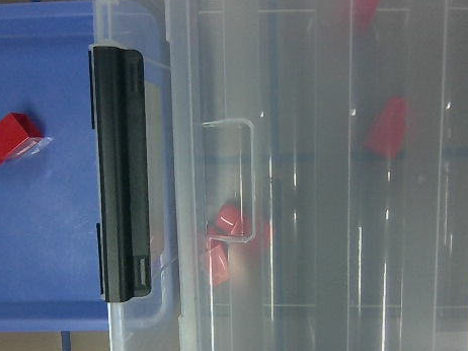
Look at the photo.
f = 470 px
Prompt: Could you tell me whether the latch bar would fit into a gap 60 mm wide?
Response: yep

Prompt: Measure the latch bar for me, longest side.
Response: 169 mm

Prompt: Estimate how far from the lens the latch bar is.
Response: 318 mm

